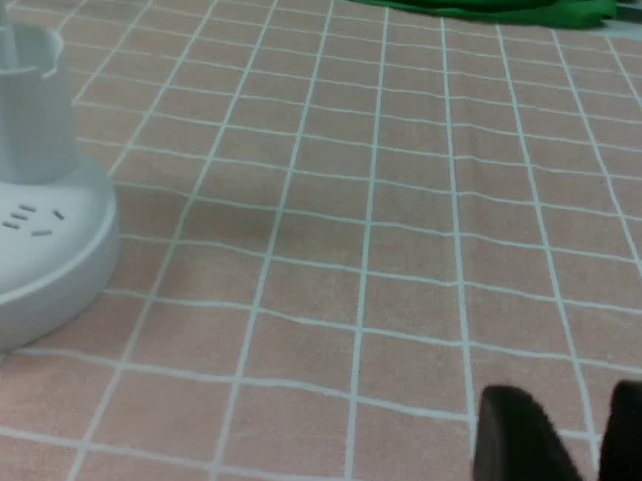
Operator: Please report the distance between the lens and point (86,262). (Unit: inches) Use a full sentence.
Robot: Point (86,262) appears at a camera distance of 11 inches.
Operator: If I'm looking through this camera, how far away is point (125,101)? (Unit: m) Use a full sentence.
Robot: From the lens, point (125,101) is about 0.44 meters away.
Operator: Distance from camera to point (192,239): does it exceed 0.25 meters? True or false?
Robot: true
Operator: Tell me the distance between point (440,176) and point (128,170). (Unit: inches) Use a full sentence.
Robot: Measured in 3D, the distance from point (440,176) to point (128,170) is 7 inches.
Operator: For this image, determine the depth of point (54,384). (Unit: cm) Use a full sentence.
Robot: Point (54,384) lies at roughly 27 centimeters from the camera.
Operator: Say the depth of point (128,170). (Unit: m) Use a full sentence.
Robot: The range from the camera to point (128,170) is 0.38 meters.
